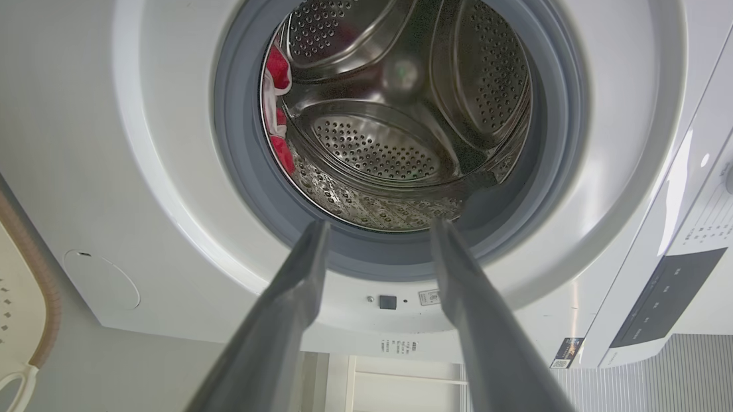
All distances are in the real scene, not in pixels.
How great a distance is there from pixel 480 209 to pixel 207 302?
375 millimetres

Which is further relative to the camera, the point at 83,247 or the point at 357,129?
the point at 357,129

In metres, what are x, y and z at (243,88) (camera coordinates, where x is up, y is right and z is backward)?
(0.110, -0.114, -0.313)

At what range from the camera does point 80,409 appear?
0.520 m

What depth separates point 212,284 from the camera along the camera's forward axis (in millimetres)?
424

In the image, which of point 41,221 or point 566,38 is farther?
point 41,221

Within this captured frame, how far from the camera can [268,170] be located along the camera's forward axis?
399mm

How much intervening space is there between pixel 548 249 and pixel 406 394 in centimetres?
228.1

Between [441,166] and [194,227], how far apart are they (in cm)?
51.9

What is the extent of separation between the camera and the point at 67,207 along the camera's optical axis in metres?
0.396

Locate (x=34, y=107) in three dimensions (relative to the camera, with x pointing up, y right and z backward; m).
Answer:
(0.099, -0.332, -0.331)

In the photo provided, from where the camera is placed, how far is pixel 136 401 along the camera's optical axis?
24.75 inches

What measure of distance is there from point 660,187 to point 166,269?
550 millimetres

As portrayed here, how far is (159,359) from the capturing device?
687 mm

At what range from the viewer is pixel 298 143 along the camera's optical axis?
72.7cm

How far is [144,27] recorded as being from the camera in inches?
11.51

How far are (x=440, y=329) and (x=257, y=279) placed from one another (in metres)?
0.243

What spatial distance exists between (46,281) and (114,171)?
0.126 meters

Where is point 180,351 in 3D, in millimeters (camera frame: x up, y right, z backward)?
(-327, -416, -744)

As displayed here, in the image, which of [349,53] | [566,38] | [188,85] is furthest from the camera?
[349,53]

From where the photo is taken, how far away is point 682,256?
31.8 cm

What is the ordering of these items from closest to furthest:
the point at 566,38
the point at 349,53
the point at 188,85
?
the point at 566,38 → the point at 188,85 → the point at 349,53

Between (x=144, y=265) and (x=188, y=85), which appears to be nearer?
(x=188, y=85)
